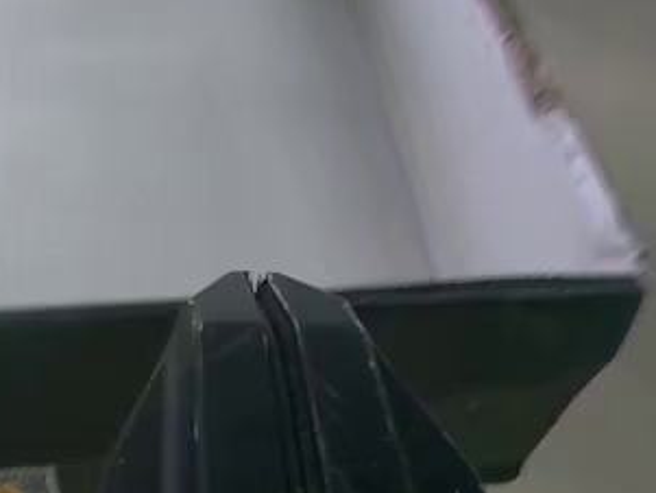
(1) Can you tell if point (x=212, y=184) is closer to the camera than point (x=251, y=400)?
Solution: Nope
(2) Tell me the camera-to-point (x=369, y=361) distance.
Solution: Around 0.073 meters
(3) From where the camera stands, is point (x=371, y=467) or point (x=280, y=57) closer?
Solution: Point (x=371, y=467)
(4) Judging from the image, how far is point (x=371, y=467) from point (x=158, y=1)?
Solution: Around 0.214 meters
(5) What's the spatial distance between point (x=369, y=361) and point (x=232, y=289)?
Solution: Around 0.018 meters
